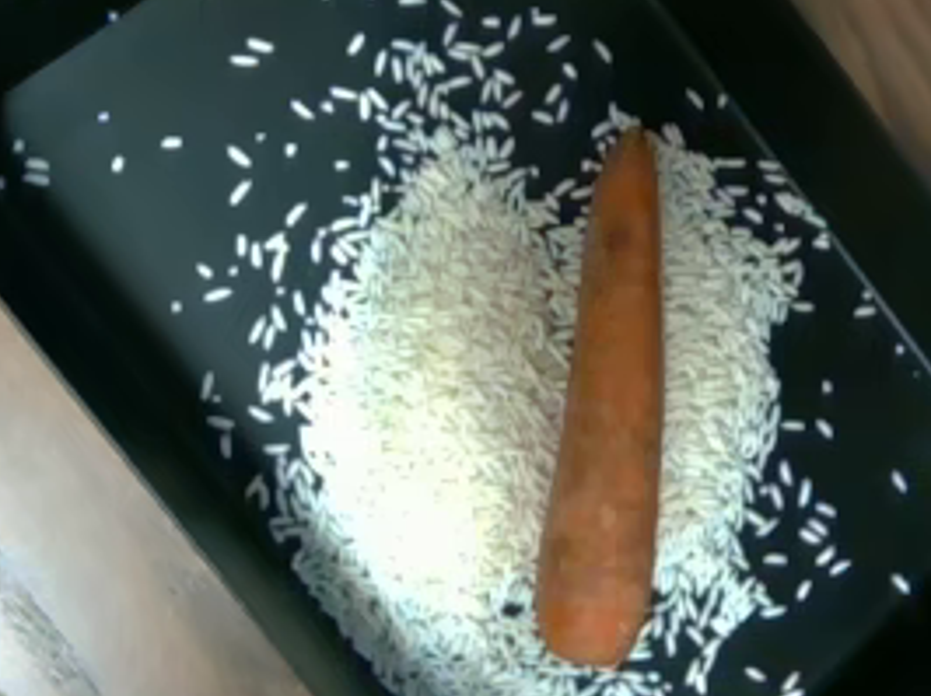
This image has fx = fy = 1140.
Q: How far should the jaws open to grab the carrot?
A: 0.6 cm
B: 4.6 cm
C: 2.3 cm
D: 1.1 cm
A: C
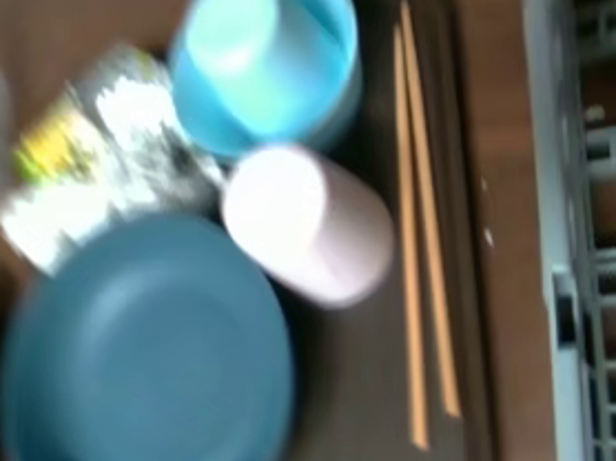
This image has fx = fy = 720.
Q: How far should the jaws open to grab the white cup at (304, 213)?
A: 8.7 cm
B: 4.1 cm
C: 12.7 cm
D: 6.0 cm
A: D
